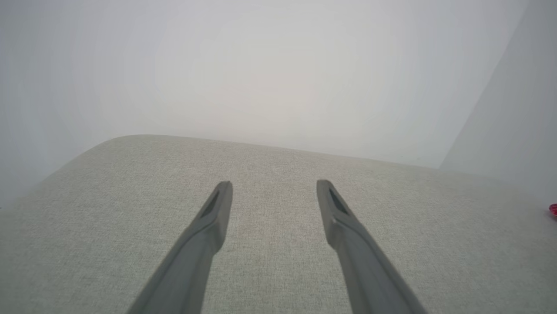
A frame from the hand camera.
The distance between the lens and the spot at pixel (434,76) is 0.637 m.
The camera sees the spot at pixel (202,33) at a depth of 0.556 m.
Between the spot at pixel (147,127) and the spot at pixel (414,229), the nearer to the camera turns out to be the spot at pixel (414,229).
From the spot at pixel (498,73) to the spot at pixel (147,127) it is 1.119 m.
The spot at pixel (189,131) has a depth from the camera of 0.672 m.
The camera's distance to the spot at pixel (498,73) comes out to 0.637 m.
